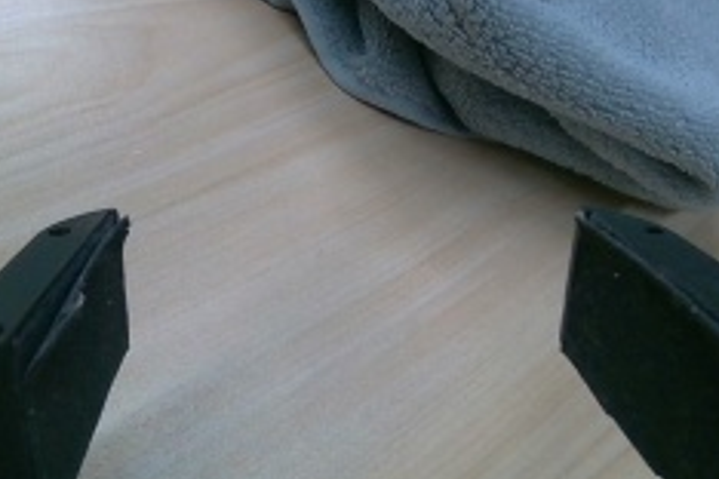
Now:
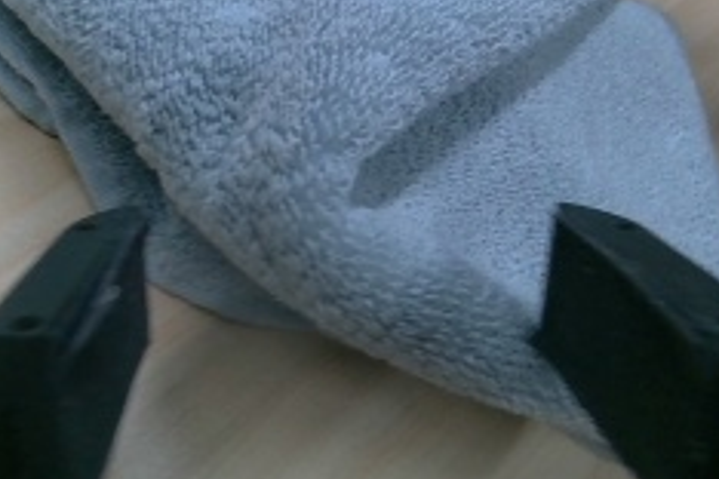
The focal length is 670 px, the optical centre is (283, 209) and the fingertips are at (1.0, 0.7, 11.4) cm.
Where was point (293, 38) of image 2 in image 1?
out of view
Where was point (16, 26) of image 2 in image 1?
out of view
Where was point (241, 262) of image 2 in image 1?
[436, 38]
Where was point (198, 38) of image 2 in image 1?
out of view
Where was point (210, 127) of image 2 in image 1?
out of view
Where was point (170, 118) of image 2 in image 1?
out of view
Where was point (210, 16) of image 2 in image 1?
out of view
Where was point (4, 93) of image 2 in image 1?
out of view
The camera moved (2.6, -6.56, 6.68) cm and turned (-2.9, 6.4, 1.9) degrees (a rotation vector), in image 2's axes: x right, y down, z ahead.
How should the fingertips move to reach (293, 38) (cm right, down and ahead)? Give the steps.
In image 1: out of view, so can't triangulate
Estimated depth ~ 12.3 cm
Right of the camera = (x - centre x) * depth / focal length = (293 - 283) * 12.3 / 670 = 0.2 cm
Down from the camera = (y - centre y) * depth / focal length = (38 - 209) * 12.3 / 670 = -3.1 cm
From the fingertips = (right, down, depth) - fingertips = (0.2, -3.1, 12.3) - (1.0, 0.7, 11.4) = (-0.8, -3.8, 0.9) cm
Between the fingers? no
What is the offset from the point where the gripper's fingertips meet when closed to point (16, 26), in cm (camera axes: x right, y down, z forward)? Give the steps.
In image 1: out of view, so can't triangulate
Estimated depth ~ 16.9 cm
Right of the camera = (x - centre x) * depth / focal length = (16 - 283) * 16.9 / 670 = -6.7 cm
Down from the camera = (y - centre y) * depth / focal length = (26 - 209) * 16.9 / 670 = -4.6 cm
From the fingertips = (right, down, depth) - fingertips = (-6.7, -4.6, 16.9) - (1.0, 0.7, 11.4) = (-7.7, -5.3, 5.5) cm
Between the fingers? no
